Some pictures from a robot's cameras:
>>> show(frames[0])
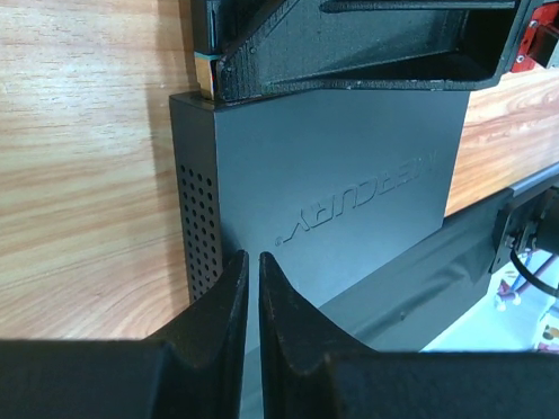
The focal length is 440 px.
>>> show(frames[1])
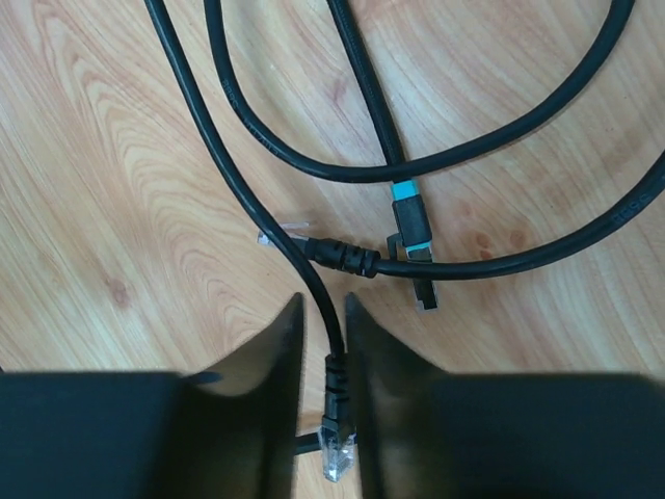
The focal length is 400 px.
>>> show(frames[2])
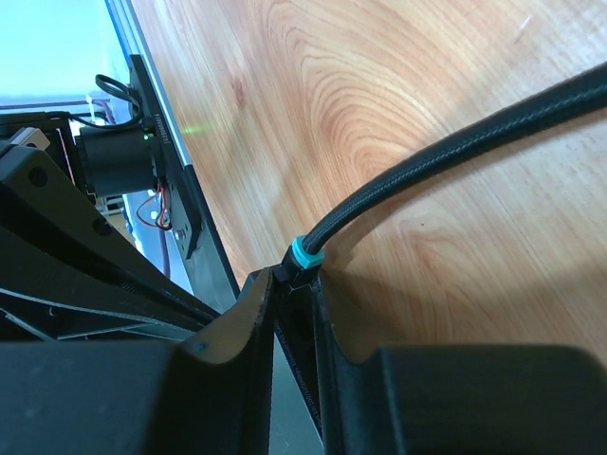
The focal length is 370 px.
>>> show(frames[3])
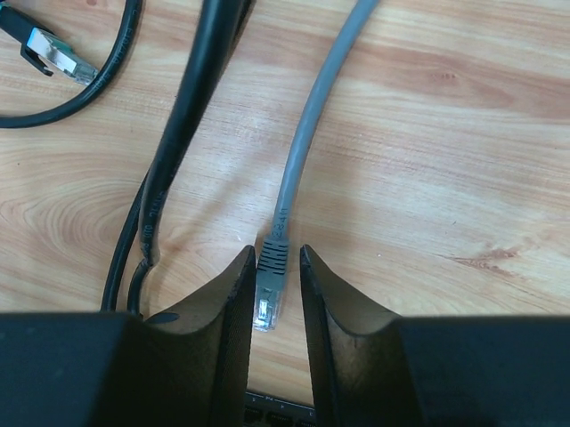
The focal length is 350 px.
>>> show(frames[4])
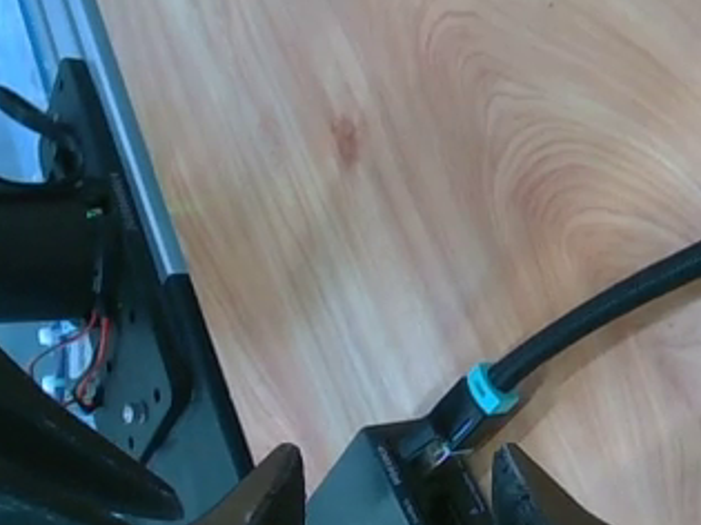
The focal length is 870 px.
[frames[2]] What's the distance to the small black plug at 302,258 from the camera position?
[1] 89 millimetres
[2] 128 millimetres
[2]
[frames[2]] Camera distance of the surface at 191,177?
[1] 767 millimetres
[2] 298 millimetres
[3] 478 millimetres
[2]
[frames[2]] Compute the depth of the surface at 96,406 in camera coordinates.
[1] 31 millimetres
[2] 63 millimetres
[1]
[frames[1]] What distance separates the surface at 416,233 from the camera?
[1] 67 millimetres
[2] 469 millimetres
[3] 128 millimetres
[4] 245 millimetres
[3]
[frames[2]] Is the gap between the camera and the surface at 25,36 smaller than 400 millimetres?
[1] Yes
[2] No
[2]
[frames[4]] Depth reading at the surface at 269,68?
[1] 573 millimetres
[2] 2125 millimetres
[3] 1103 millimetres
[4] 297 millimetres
[4]
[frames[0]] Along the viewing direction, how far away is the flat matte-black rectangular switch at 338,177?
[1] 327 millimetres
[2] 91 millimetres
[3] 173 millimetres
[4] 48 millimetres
[3]
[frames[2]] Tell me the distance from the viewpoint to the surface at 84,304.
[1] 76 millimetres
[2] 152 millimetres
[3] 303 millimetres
[2]
